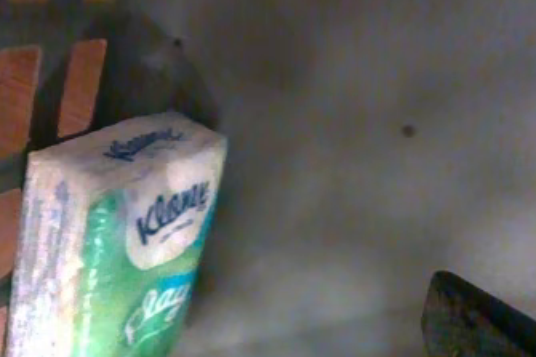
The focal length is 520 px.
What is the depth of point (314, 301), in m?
0.152
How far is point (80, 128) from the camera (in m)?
0.141
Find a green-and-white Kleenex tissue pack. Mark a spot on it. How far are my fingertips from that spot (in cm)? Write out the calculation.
Where the fingertips would meet: at (189, 303), depth ≈ 9.5 cm
Green-and-white Kleenex tissue pack: at (119, 204), depth ≈ 11.3 cm
Ahead = object depth - fingertip depth = 11.3 - 9.5 = 1.8 cm
Right of the fingertips ≈ -1.5 cm
Down from the fingertips ≈ -1.5 cm
Distance = √(ahead² + right² + down²) = √(1.8² + (-1.5)² + (-1.5)²) = 2.8 cm
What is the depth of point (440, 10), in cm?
12.1
